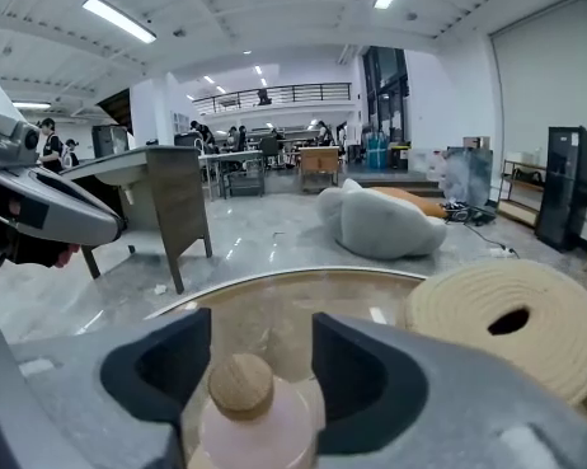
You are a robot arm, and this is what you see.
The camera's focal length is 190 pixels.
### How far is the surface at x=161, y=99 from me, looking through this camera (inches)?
103.1

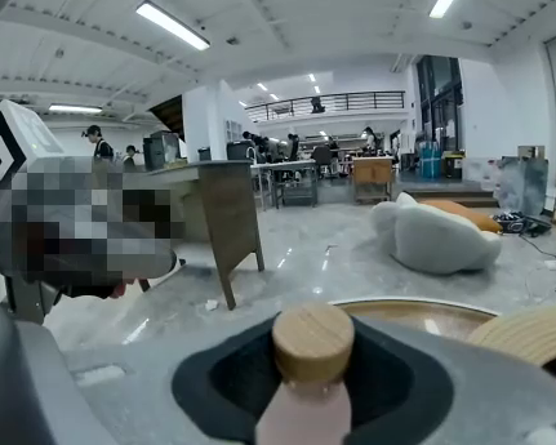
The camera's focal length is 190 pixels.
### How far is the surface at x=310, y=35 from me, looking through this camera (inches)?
97.5

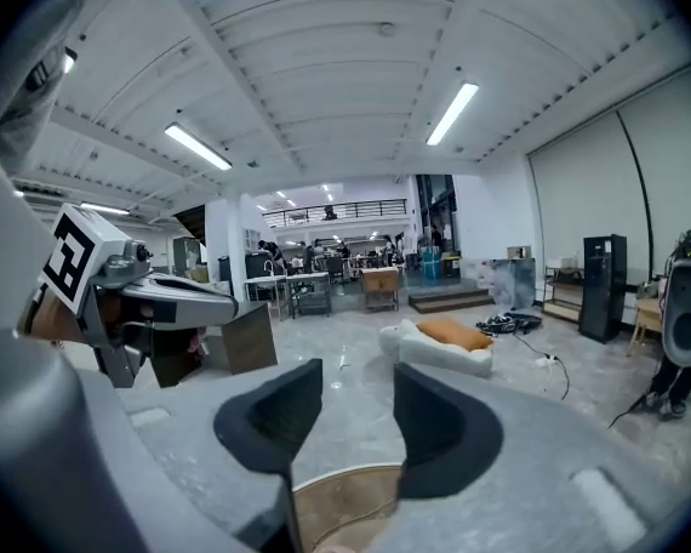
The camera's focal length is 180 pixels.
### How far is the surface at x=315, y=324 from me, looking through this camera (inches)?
120.6

